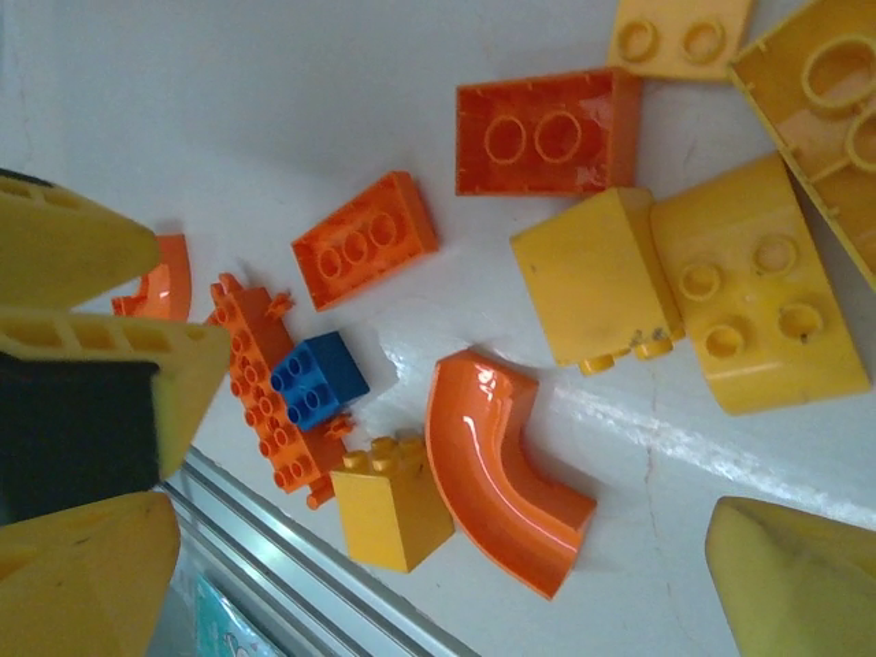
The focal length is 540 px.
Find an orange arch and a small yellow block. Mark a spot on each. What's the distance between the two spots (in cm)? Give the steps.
Orange arch: at (524, 519), depth ~ 18.6 cm
Small yellow block: at (397, 520), depth ~ 19.7 cm
Difference in the image plane ~ 4.5 cm
Depth difference = 19.7 - 18.6 = 1.1 cm
Straight-line distance = sqrt(difference in the image plane**2 + depth difference**2) = sqrt(4.5**2 + 1.1**2) = 4.6 cm
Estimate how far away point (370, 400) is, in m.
0.236
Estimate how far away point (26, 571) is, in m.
0.065
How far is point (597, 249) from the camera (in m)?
0.133
